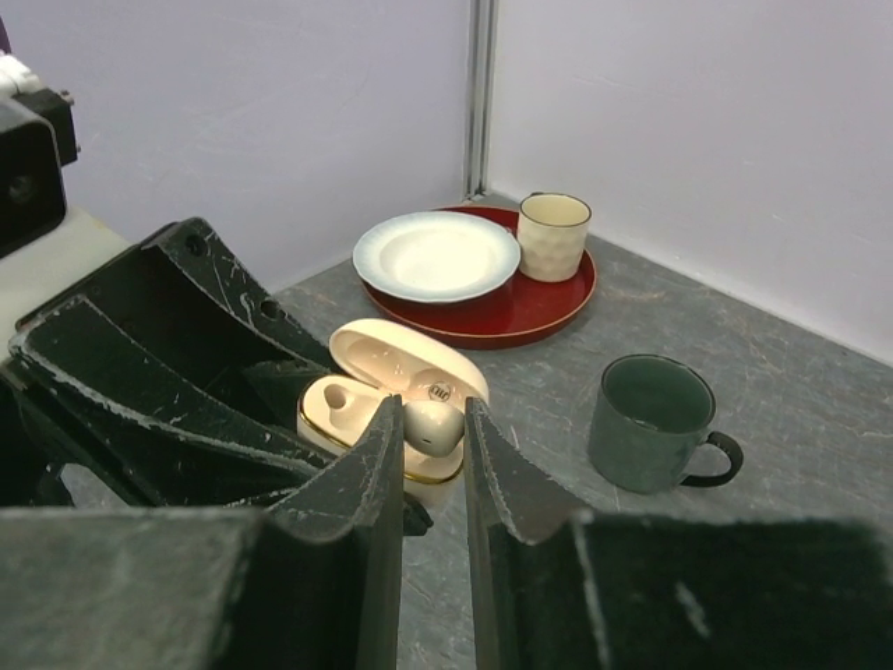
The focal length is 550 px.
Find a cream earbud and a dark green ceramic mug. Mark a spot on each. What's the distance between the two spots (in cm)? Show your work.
Cream earbud: pixel (433, 422), depth: about 14.4 cm
Dark green ceramic mug: pixel (656, 405), depth: about 49.2 cm
Offset in the image plane: about 19.9 cm
Depth offset = 49.2 - 14.4 = 34.8 cm
Total distance = sqrt(offset in the image plane^2 + depth offset^2) = sqrt(19.9^2 + 34.8^2) = 40.1 cm
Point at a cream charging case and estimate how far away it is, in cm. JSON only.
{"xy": [388, 359], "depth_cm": 16.9}
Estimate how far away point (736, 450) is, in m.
0.413
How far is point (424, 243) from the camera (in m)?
0.735
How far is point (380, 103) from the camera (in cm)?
75.6
